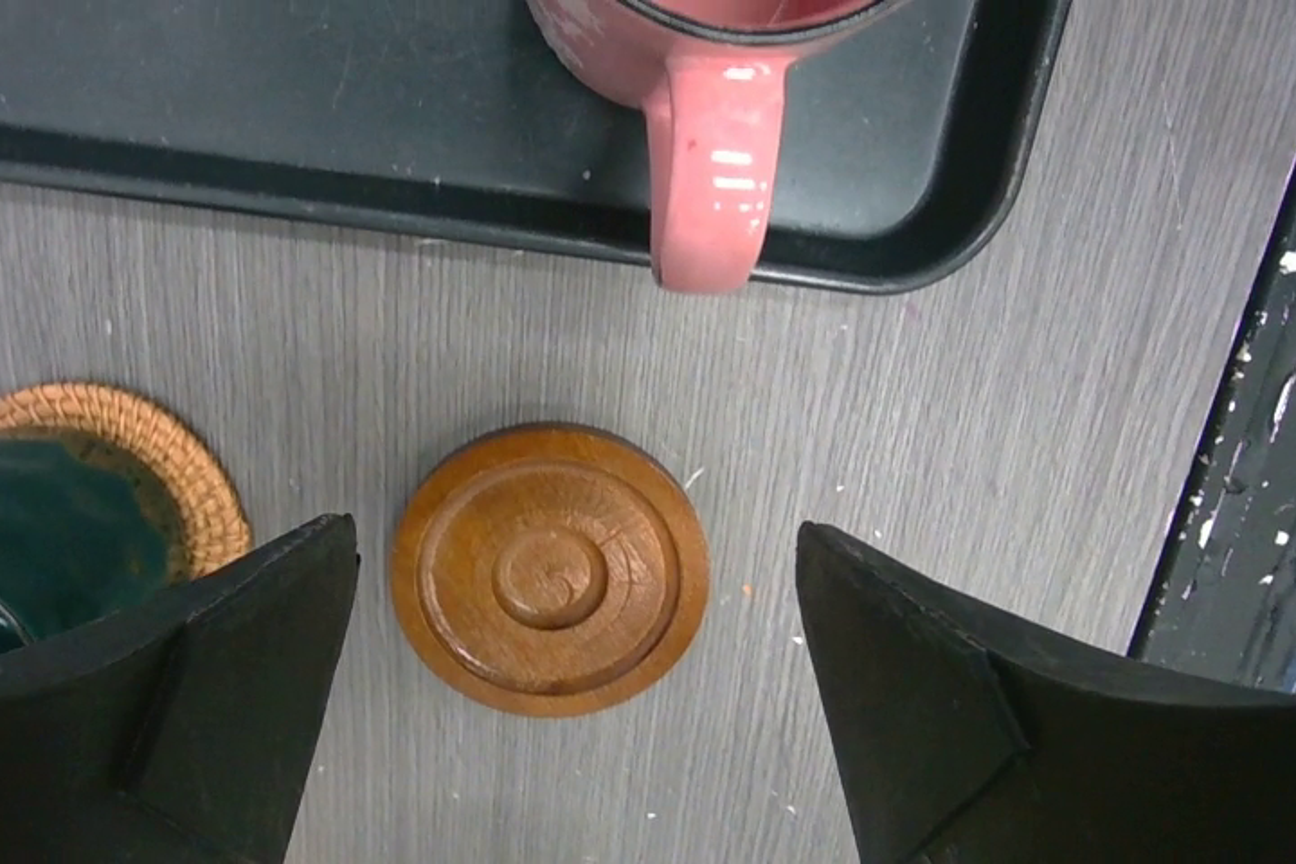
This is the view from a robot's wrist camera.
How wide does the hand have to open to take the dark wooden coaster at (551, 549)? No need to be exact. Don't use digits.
eleven centimetres
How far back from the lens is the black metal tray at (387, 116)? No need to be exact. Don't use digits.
twenty-three centimetres
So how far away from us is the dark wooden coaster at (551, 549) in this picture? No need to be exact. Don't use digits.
twenty-seven centimetres
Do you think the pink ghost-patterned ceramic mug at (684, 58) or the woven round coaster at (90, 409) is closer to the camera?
the pink ghost-patterned ceramic mug
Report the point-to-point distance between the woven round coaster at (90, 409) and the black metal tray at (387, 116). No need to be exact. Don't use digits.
thirteen centimetres
